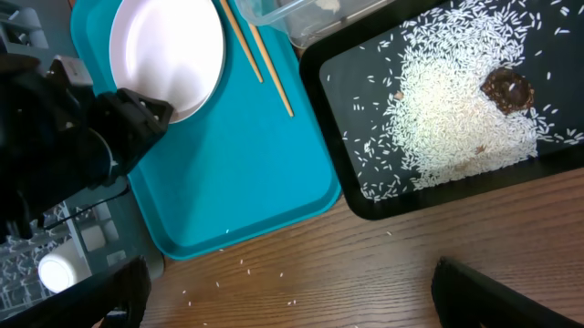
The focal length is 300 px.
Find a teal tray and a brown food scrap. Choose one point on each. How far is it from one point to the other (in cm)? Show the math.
Teal tray: at (234, 178), depth ≈ 38.9 cm
Brown food scrap: at (507, 89), depth ≈ 25.6 cm
Gap across the image ≈ 27.6 cm
Depth gap = 38.9 - 25.6 = 13.3 cm
Straight-line distance = √(gap across the image² + depth gap²) = √(27.6² + 13.3²) = 30.6 cm
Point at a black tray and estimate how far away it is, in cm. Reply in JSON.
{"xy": [560, 158], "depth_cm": 25.6}
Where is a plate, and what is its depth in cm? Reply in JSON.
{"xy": [167, 39], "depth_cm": 39.4}
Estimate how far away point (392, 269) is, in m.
0.331
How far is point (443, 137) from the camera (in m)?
0.293
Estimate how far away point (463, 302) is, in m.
0.079
